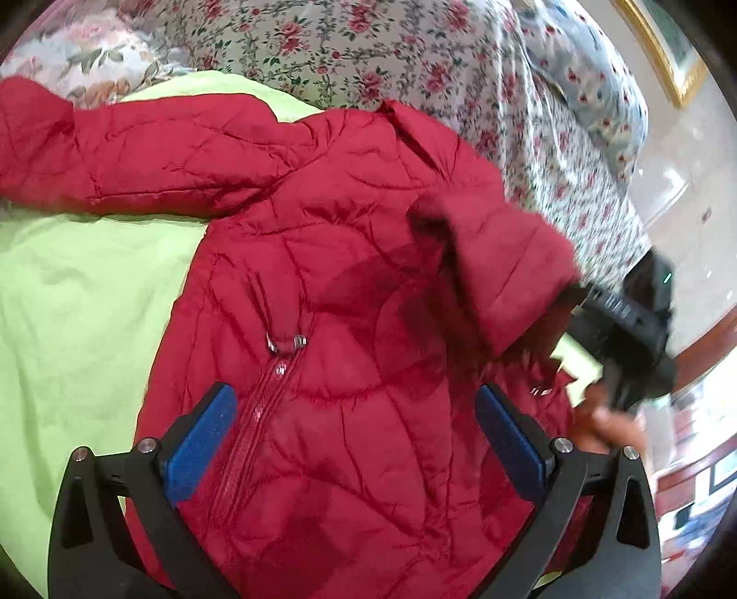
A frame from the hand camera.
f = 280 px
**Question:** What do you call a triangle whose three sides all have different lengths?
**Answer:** A scalene triangle

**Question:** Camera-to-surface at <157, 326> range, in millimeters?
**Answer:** about 167 millimeters

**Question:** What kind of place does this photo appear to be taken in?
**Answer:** A bedroom, over a bed

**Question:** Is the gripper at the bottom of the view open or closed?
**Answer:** The gripper is open, with its two jaws held wide apart.

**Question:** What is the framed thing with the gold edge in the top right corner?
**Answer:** It looks like a picture in a gold frame, hanging on the wall.

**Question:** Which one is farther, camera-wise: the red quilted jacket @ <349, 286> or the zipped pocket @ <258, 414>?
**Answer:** the red quilted jacket

